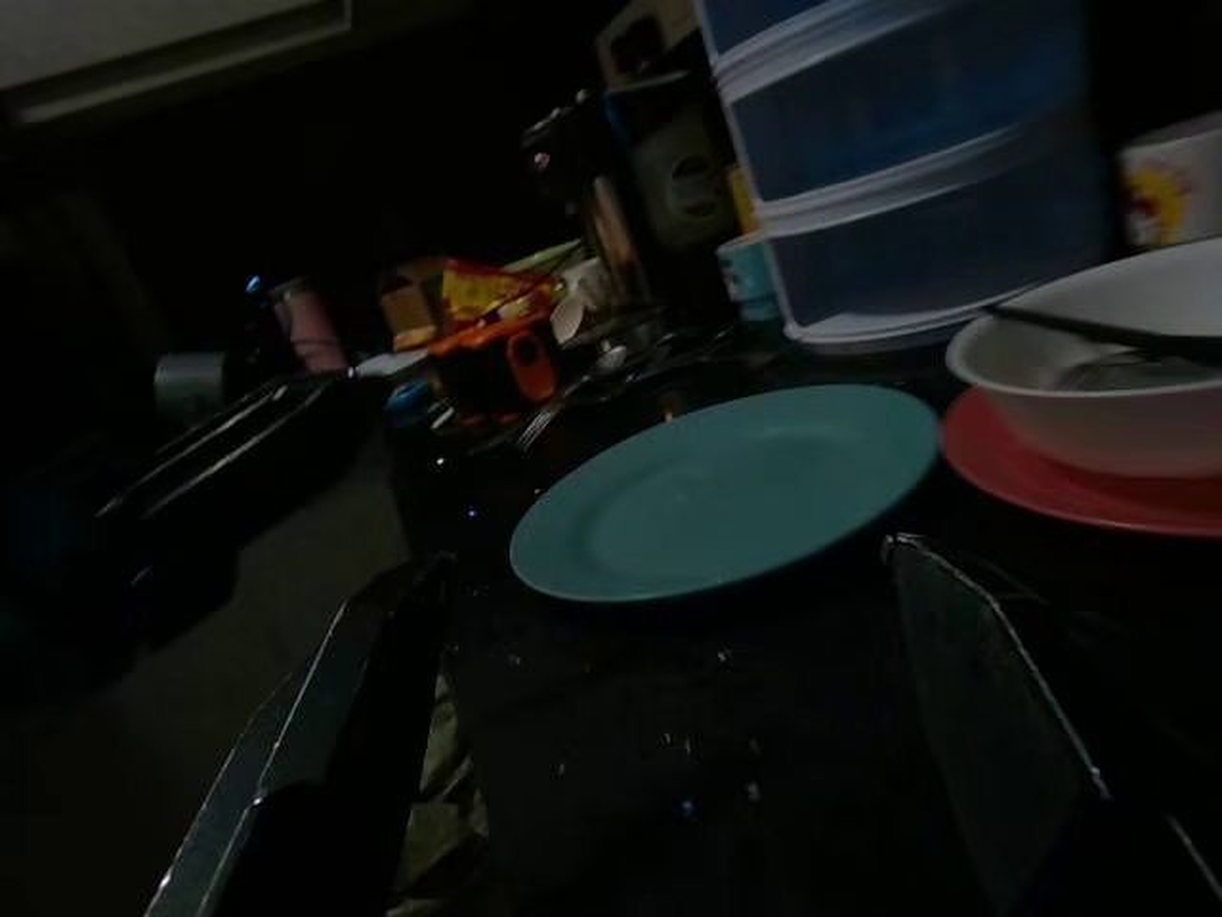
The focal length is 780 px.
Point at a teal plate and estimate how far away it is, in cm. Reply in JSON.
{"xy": [736, 488], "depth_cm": 39.9}
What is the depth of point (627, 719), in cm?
25.6
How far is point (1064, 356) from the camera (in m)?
0.334
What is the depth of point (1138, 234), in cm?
47.5
